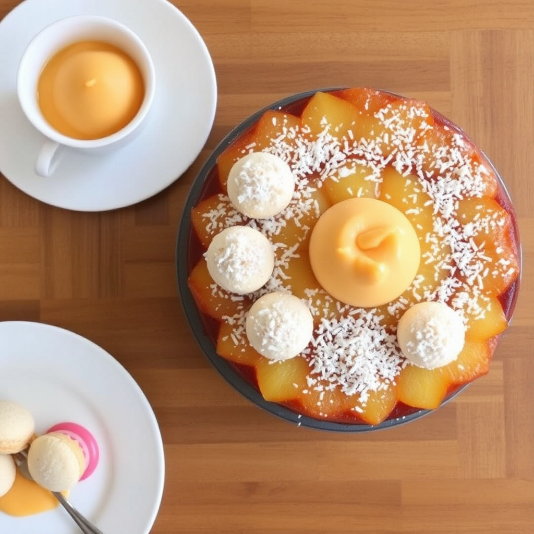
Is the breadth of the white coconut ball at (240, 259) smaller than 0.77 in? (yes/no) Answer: no
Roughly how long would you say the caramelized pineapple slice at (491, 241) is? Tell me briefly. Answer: Somewhere around 2.3 in.
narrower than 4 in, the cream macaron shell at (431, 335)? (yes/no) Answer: yes
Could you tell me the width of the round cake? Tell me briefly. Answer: I'd say 8.2 in.
